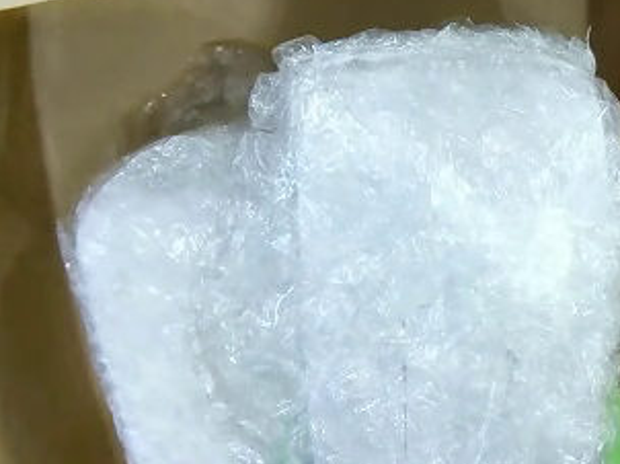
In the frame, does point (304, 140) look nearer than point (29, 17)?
Yes

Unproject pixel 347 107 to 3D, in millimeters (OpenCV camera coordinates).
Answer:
(5, -17, 105)

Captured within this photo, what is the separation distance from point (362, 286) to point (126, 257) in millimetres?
78

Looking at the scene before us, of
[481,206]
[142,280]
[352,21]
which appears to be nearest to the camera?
[481,206]

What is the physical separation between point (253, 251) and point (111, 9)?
0.478 feet

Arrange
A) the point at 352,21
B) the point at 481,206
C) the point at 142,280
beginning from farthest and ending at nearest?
the point at 352,21 > the point at 142,280 > the point at 481,206

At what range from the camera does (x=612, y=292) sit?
103mm

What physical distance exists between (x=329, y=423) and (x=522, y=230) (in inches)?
1.52

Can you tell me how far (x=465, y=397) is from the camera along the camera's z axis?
0.102 meters

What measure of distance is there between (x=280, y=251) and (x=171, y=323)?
0.225 feet

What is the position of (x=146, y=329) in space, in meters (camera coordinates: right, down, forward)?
(-0.038, 0.022, 0.168)

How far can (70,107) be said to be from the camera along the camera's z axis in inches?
9.18

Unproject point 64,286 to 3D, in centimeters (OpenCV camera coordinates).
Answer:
(-8.5, 1.9, 24.8)

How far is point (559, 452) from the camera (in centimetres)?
10.3

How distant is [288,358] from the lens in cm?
10.6

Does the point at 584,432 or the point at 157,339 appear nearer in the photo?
the point at 584,432

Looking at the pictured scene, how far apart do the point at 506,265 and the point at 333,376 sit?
29 millimetres

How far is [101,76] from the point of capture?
9.04 inches

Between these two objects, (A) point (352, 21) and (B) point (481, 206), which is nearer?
(B) point (481, 206)

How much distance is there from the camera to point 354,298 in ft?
0.337

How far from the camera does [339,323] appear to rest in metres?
0.103

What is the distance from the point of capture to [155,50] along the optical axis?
0.226 meters

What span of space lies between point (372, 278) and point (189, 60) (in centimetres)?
14.5
